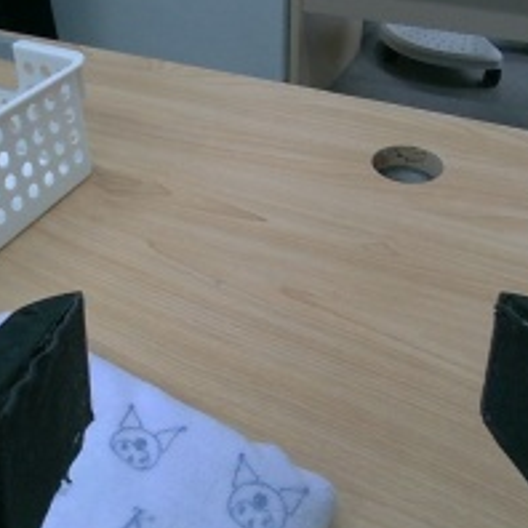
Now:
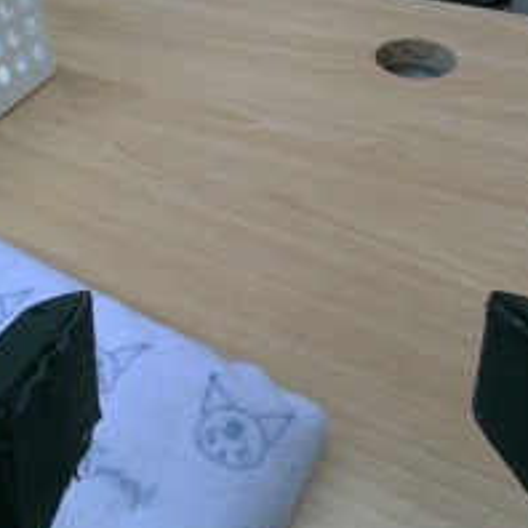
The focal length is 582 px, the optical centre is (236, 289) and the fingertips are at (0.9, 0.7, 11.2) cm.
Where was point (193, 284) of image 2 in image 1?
[218, 369]
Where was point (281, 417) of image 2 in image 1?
[298, 490]
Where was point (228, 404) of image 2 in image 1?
[254, 479]
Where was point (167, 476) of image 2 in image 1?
out of view
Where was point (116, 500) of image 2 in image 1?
out of view
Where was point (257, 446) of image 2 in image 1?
[279, 516]
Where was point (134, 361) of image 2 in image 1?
[174, 441]
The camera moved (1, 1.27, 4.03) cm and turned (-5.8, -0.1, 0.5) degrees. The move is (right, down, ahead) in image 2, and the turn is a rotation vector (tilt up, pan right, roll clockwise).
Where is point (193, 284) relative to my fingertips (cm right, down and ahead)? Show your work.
Same point in image 1: (218, 369)
Lens distortion: small
With the camera's turn undone = (218, 369) rotated by (5.8, 0.1, -0.5) degrees = (220, 310)
Shift in x = 220 - 193 = 27 px
Pixels from centre = 220 - 236 = -16 px
Depth = (focal length · move right - pixels from centre · move ahead) / shift = (582 · 1 - (-16) · 4.03) / 27 = (582 - (-64.48)) / 27 = 646.48 / 27 = 23.9 cm
Right of the camera = (x - centre x) · depth / focal length = (193 - 236) · 23.9 / 582 = -1.8 cm
Down from the camera = (y - centre y) · depth / focal length = (284 - 289) · 23.9 / 582 = -0.2 cm
Offset = (right, down, depth) - fingertips = (-1.8, -0.2, 23.9) - (0.9, 0.7, 11.2) = (-2.7, -0.9, 12.7) cm
Would the fingertips close on that exact spot? no
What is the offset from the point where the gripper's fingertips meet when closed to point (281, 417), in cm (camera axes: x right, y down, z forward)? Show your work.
Same point in image 1: (298, 490)
Lens distortion: small
With the camera's turn undone = (298, 490) rotated by (5.8, 0.1, -0.5) degrees = (299, 426)
Shift in x = 299 - 281 = 18 px
Pixels from centre = 299 - 236 = 63 px
Depth = (focal length · move right - pixels from centre · move ahead) / shift = (582 · 1 - 63 · 4.03) / 18 = (582 - 253.89) / 18 = 328.11 / 18 = 18.2 cm
Right of the camera = (x - centre x) · depth / focal length = (281 - 236) · 18.2 / 582 = 1.4 cm
Down from the camera = (y - centre y) · depth / focal length = (417 - 289) · 18.2 / 582 = 4.0 cm
Offset = (right, down, depth) - fingertips = (1.4, 4.0, 18.2) - (0.9, 0.7, 11.2) = (0.5, 3.3, 7.0) cm
Would the fingertips close on that exact spot? no
